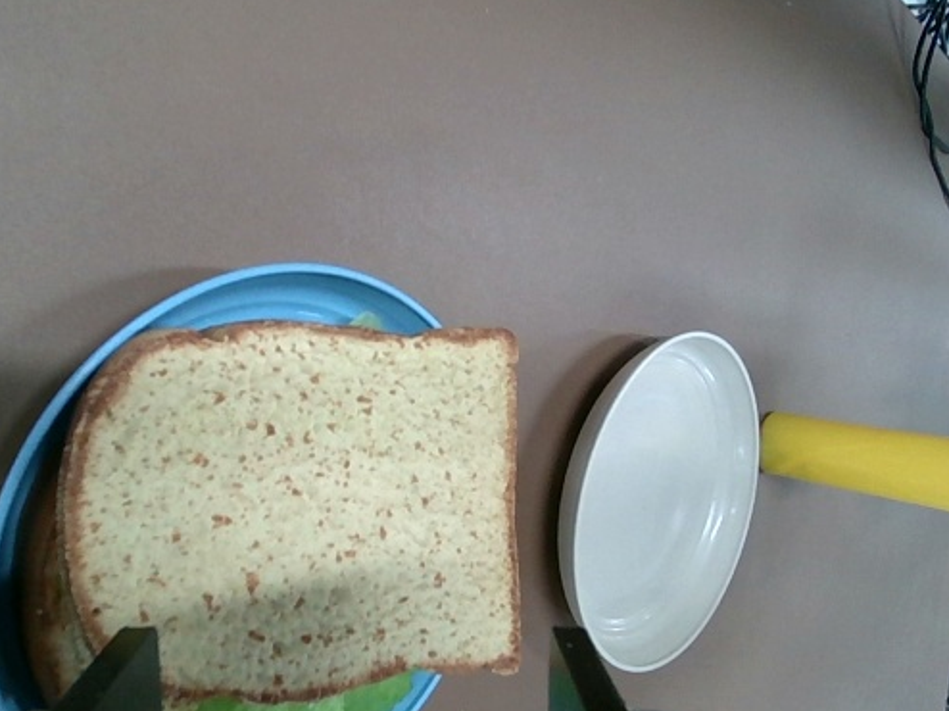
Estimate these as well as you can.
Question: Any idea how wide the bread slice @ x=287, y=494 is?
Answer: 13.9 cm

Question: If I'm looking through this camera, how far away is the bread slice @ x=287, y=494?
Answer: 21.9 cm

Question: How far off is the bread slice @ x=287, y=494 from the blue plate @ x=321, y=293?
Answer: 7.9 cm

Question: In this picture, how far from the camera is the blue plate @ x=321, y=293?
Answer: 26.6 cm

